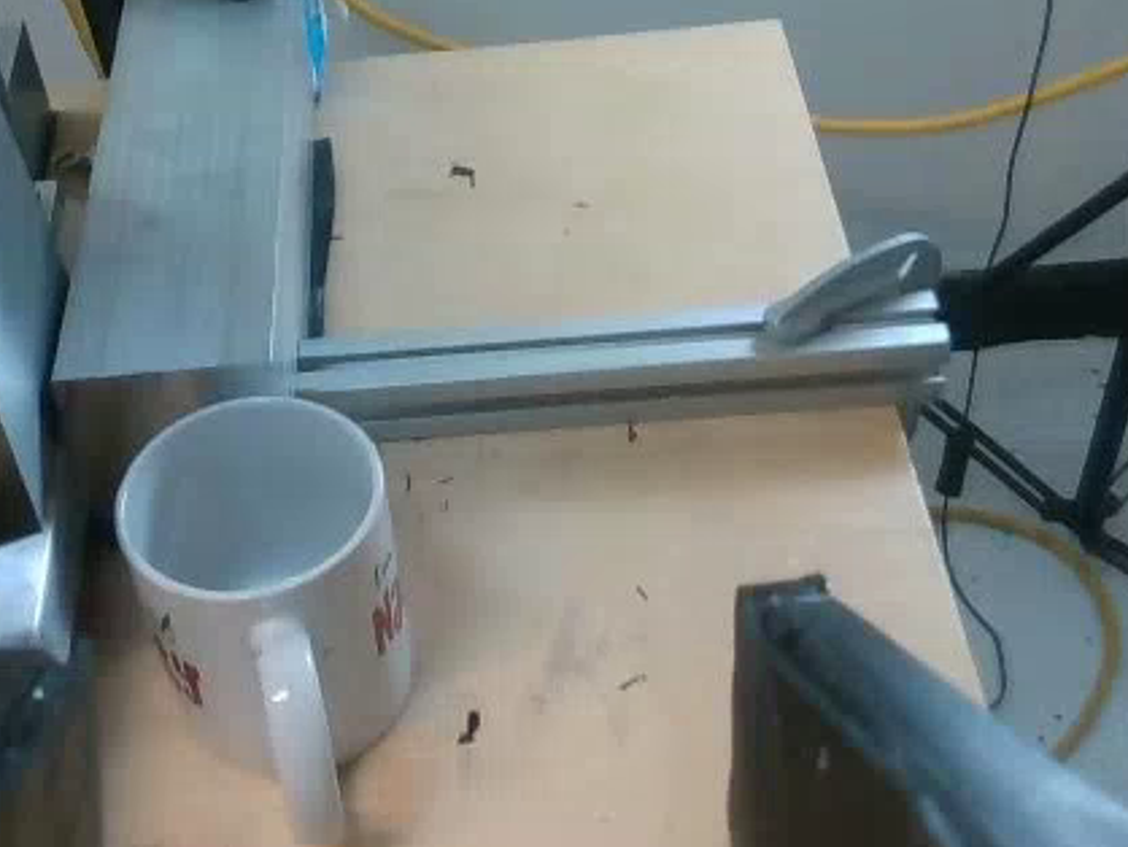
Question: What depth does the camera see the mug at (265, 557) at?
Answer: 55.4cm

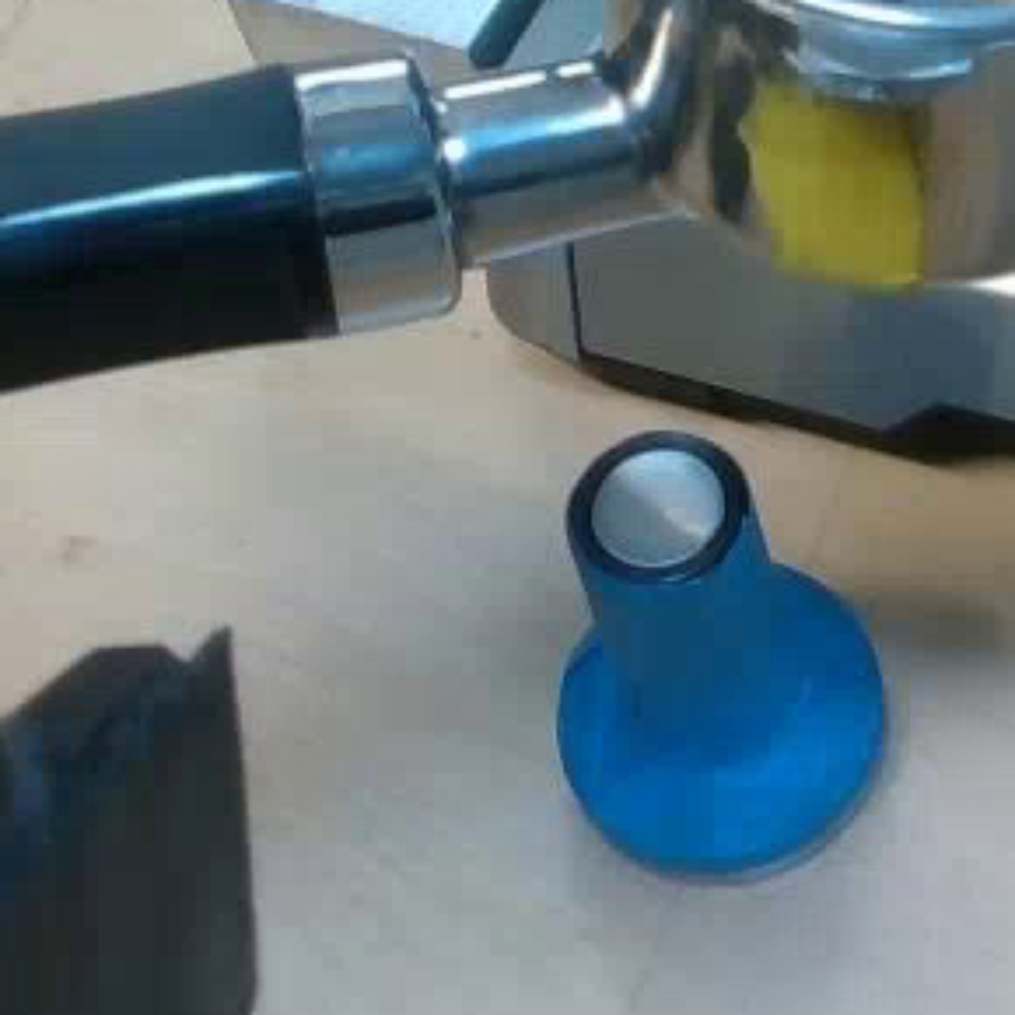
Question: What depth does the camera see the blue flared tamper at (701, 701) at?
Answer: 30.1cm

